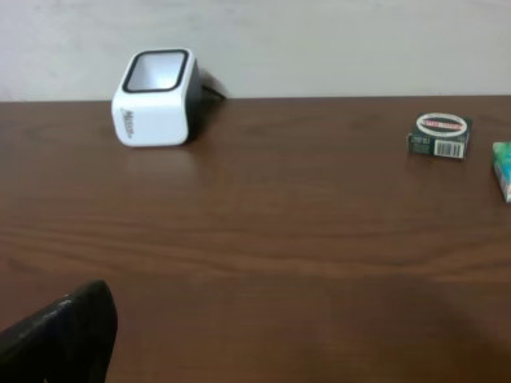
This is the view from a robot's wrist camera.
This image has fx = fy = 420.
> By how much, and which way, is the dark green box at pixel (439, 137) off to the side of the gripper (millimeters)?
128 millimeters right
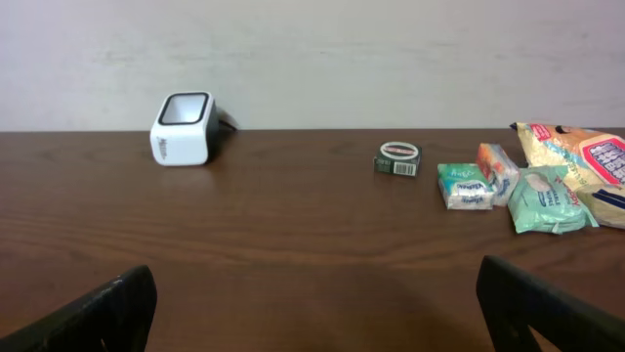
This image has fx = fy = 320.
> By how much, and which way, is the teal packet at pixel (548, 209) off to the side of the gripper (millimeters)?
258 millimeters right
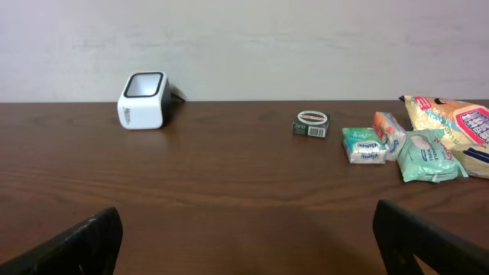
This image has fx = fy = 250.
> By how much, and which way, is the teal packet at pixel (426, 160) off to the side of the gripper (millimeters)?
258 millimeters right
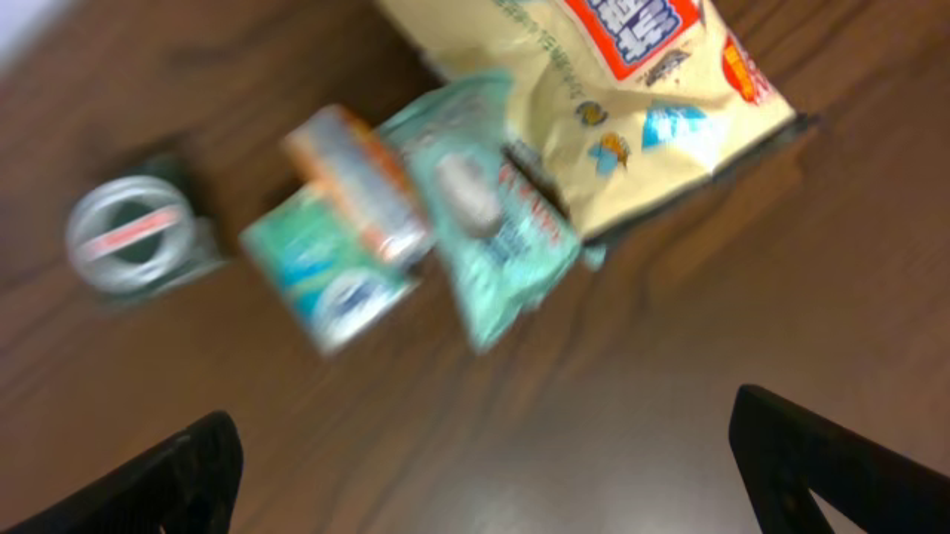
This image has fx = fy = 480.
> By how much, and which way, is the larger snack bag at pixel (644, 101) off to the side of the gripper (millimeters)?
78 millimeters right
